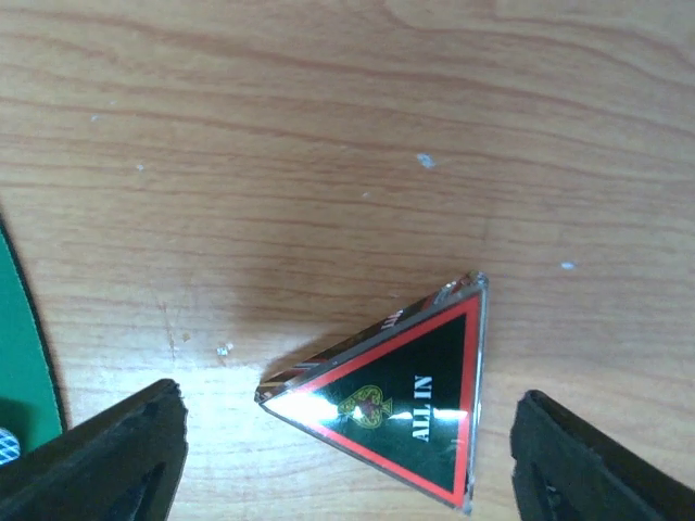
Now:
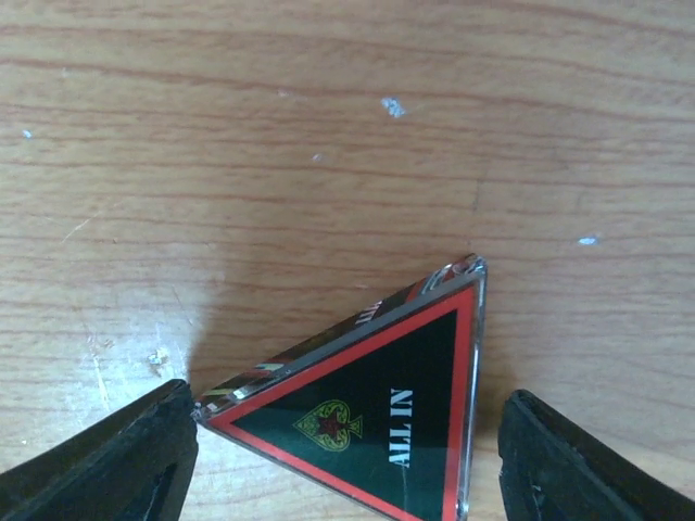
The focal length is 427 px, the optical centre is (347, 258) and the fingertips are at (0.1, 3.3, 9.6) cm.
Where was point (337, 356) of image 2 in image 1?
[373, 350]
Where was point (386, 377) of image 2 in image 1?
[411, 366]
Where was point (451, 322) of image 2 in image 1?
[461, 324]
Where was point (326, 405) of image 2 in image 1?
[363, 389]
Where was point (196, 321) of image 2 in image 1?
[260, 320]
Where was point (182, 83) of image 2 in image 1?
[268, 134]
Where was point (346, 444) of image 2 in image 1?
[379, 422]
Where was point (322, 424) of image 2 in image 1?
[360, 405]
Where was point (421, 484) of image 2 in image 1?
[438, 456]
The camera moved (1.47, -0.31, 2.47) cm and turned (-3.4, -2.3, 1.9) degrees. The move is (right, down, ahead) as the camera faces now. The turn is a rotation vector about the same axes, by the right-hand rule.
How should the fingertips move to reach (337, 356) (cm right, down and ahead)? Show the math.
Match in image 1: (373, 350)
Lens distortion: small
With the camera's turn undone = (373, 350) rotated by (3.4, 2.3, -1.9) degrees = (392, 323)
Shift in x = 392 - 337 = 55 px
Pixels from centre = 392 - 347 = 45 px
Depth = (focal length × move right - pixels from centre × move ahead) / shift = (427 × 1.47 - 45 × 2.47) / 55 = (627.69 - 111.15) / 55 = 516.54 / 55 = 9.4 cm
Right of the camera = (x - centre x) × depth / focal length = (337 - 347) × 9.4 / 427 = -0.2 cm
Down from the camera = (y - centre y) × depth / focal length = (356 - 258) × 9.4 / 427 = 2.2 cm
Offset = (right, down, depth) - fingertips = (-0.2, 2.2, 9.4) - (0.1, 3.3, 9.6) = (-0.3, -1.1, -0.2) cm
Is that point where the fingertips would close? maybe
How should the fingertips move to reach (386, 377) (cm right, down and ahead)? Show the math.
Match in image 1: (411, 366)
Lens distortion: small
With the camera's turn undone = (411, 366) rotated by (3.4, 2.3, -1.9) degrees = (431, 338)
Shift in x = 431 - 386 = 45 px
Pixels from centre = 431 - 347 = 84 px
Depth = (focal length × move right - pixels from centre × move ahead) / shift = (427 × 1.47 - 84 × 2.47) / 45 = (627.69 - 207.48) / 45 = 420.21 / 45 = 9.3 cm
Right of the camera = (x - centre x) × depth / focal length = (386 - 347) × 9.3 / 427 = 0.8 cm
Down from the camera = (y - centre y) × depth / focal length = (377 - 258) × 9.3 / 427 = 2.6 cm
Offset = (right, down, depth) - fingertips = (0.8, 2.6, 9.3) - (0.1, 3.3, 9.6) = (0.7, -0.7, -0.3) cm
Is that point where the fingertips would close? yes
